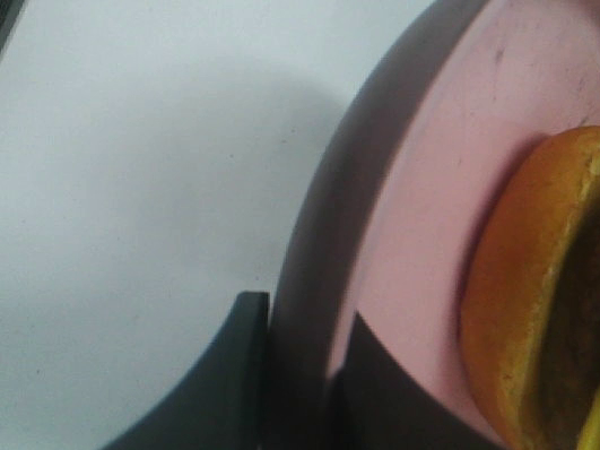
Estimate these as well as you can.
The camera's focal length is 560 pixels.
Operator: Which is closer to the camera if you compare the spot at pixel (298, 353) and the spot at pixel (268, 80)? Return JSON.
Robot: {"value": "spot at pixel (298, 353)"}
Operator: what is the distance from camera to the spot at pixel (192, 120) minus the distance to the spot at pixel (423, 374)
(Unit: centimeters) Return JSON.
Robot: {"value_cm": 9.6}
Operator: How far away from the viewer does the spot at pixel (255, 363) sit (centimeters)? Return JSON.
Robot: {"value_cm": 9.0}
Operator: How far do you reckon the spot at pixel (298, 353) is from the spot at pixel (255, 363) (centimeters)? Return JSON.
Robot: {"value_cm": 0.8}
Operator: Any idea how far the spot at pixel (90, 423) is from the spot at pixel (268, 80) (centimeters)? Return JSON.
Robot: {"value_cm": 17.6}
